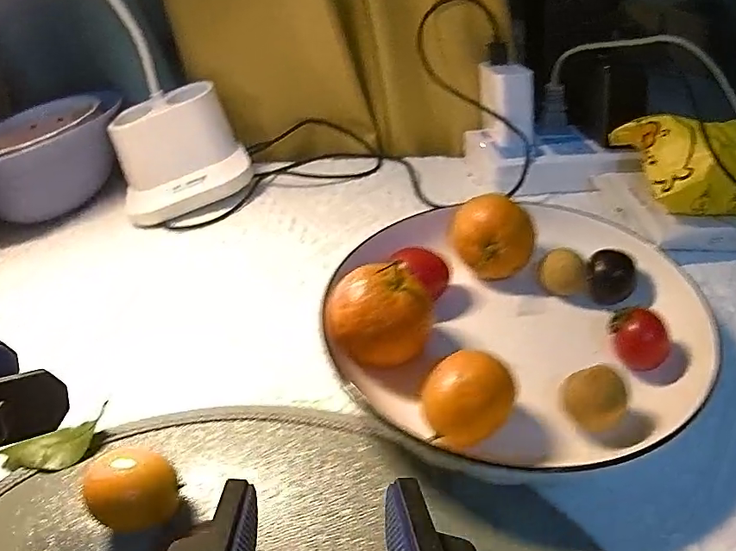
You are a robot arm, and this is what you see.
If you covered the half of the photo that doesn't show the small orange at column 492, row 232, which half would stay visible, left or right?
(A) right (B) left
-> (A) right
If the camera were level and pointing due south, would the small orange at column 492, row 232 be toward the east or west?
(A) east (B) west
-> (B) west
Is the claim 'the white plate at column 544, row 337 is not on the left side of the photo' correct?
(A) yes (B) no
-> (A) yes
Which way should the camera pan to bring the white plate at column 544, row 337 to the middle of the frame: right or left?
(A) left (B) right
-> (B) right
